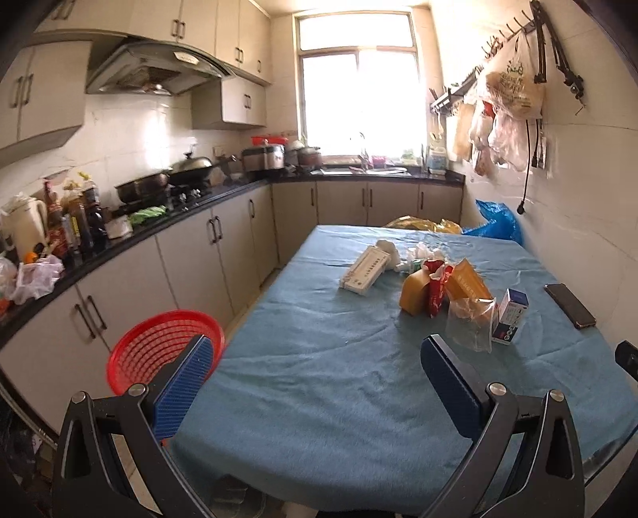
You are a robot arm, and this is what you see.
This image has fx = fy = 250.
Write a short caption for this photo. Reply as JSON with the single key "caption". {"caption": "A kitchen with pale cabinets and a table under a blue cloth, seen past a robot's grippers"}
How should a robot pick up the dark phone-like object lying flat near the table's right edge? Grip it gently by its opposite long edges and lift it slowly so it doesn't slip or get scratched.
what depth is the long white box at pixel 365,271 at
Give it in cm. Approximately 44.5 cm
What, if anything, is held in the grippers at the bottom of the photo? Nothing; the grippers are open and empty.
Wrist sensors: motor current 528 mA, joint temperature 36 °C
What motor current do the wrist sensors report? 528 mA
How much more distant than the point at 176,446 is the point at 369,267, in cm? Approximately 28.1 cm
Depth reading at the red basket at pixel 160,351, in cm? Approximately 36.7 cm
